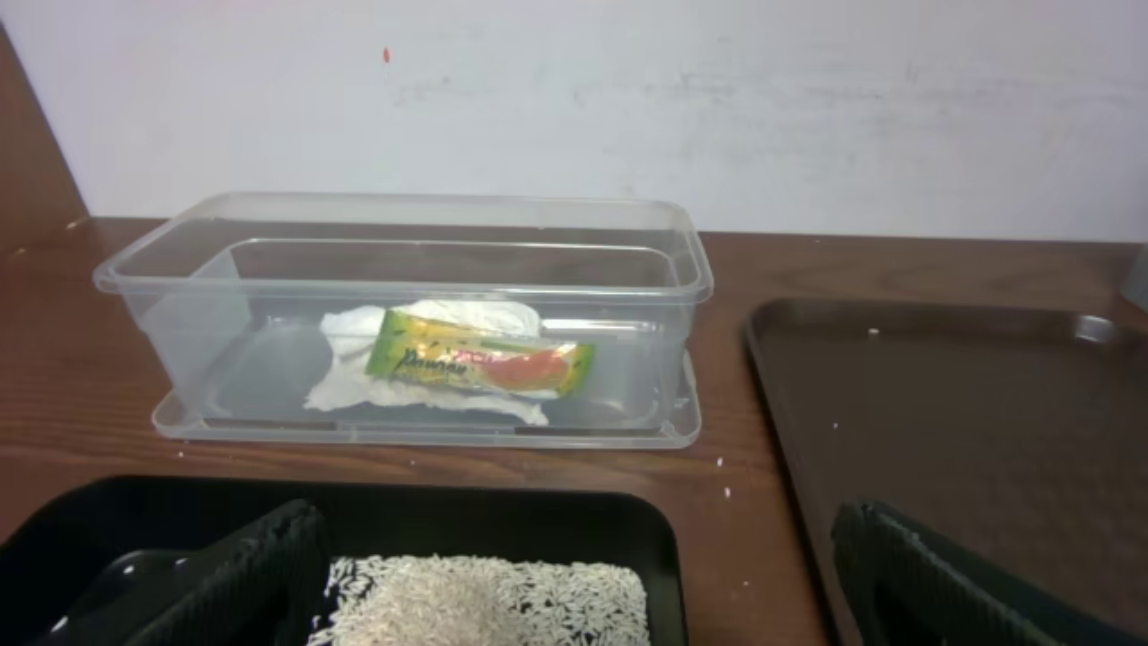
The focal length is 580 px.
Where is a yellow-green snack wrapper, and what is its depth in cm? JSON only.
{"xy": [436, 352], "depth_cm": 31.5}
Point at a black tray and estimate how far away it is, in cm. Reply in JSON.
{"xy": [126, 521], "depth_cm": 26.7}
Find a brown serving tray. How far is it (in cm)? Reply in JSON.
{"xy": [958, 413], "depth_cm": 36.5}
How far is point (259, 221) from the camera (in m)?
0.399
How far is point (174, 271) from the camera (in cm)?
34.2
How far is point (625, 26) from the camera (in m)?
0.523
